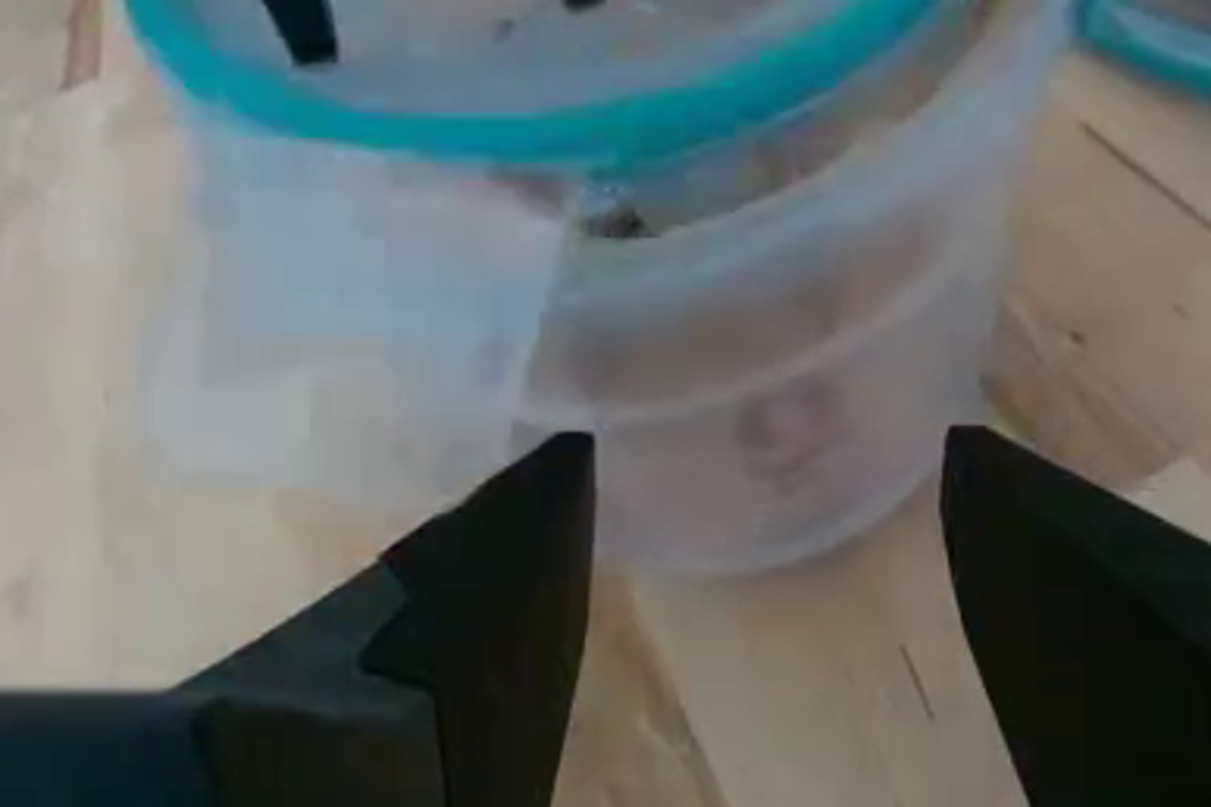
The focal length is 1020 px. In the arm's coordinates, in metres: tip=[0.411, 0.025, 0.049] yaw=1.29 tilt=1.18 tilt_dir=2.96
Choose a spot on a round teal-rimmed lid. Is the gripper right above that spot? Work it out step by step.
Round teal-rimmed lid: pixel (627, 114)
Spot straight below the gripper: (837, 697)
Error right in the image ~ -0.006 m
Error up in the image ~ 0.010 m
Image right, in the arm's axes = (cos(yaw), sin(yaw)) = (cos(1.29), sin(1.29)) = (0.277, 0.961)
Image up, in the arm's axes = (-sin(yaw), cos(yaw)) = (-0.961, 0.277)
Move = error right * image right + error up * image up = -0.006 * (0.277, 0.961) + 0.010 * (-0.961, 0.277) = (-0.011, -0.003) m
Target = tip + move = (0.411, 0.025) + (-0.011, -0.003) = (0.400, 0.022) m
Distance to move = sqrt((-0.011)**2 + (-0.003)**2) = 0.011 m
Lined up (within 0.02 m)? 0.011 < 0.02, so yes
